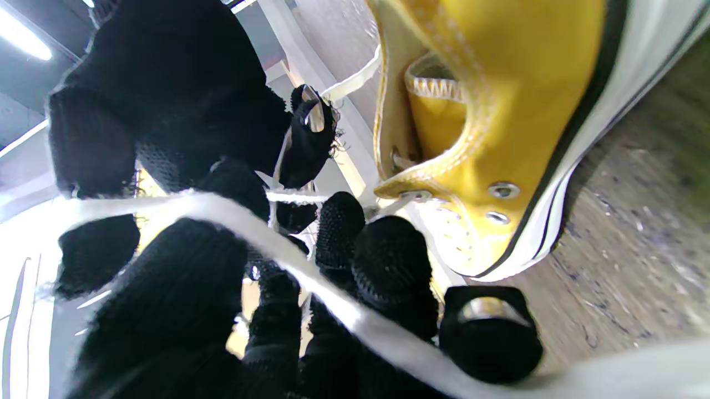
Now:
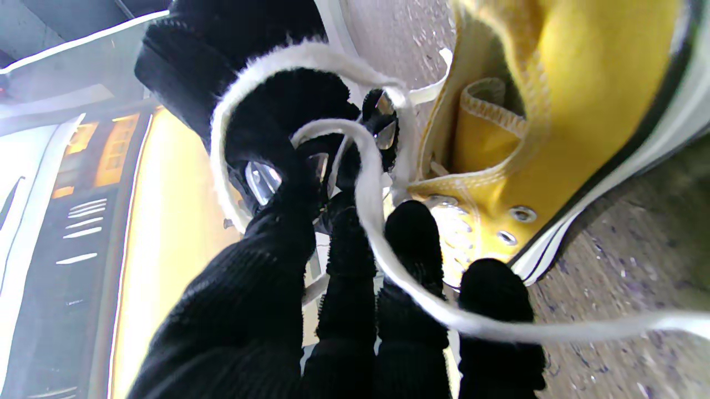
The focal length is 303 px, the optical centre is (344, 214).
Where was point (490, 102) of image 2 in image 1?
[437, 78]
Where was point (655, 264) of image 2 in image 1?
[673, 209]
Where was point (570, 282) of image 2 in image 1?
[585, 246]
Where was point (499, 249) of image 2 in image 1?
[495, 230]
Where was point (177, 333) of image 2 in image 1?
on the gripper
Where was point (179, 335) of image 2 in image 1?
on the gripper
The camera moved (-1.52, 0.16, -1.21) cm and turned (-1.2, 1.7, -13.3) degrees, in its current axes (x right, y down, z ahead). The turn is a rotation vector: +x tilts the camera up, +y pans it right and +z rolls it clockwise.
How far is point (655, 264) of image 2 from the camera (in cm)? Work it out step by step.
Same point in image 1: (673, 209)
Lens distortion: too large to triangulate
Depth ≈ 10.7 cm
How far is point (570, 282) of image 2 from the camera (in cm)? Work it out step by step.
Same point in image 1: (585, 246)
Lens distortion: small
Without the rotation = (585, 246) rotated by (1.2, -1.7, 13.3) degrees = (557, 291)
Disparity in x = 557 - 570 = -13 px
Pixels from centre = 557 - 344 = 213 px
Depth = (focal length · move right - pixels from centre · move ahead) / disparity = (303 · (-1.52) - 213 · (-1.21)) / (-13) = (-460.56 - (-257.73)) / (-13) = -202.83 / (-13) = 15.6 cm
